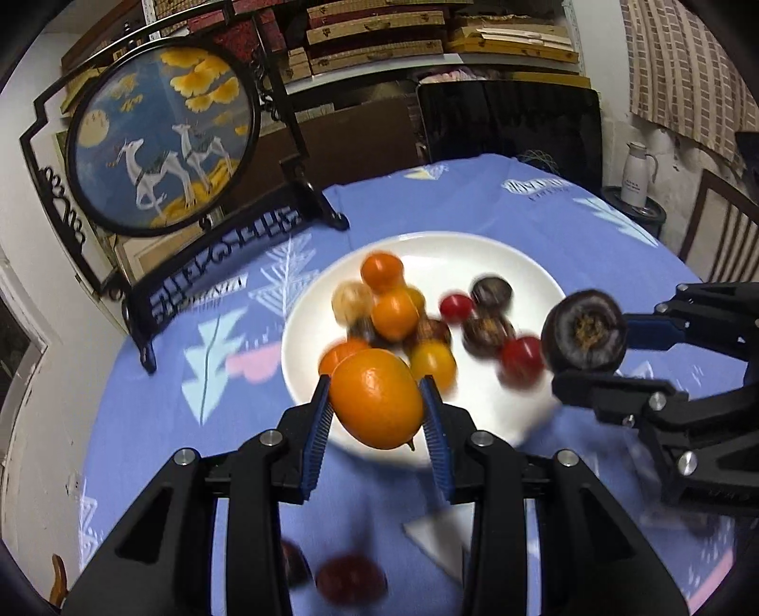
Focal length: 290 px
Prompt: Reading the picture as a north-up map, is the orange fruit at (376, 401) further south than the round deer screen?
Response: yes

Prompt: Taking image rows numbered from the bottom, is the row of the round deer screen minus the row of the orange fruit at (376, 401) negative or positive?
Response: positive

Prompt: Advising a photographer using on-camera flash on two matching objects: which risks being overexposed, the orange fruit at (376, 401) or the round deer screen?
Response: the orange fruit

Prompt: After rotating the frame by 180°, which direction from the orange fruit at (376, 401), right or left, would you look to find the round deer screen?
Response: right

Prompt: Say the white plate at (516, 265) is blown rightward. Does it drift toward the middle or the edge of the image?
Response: the edge

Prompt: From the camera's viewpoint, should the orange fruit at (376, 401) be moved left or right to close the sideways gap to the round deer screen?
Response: left

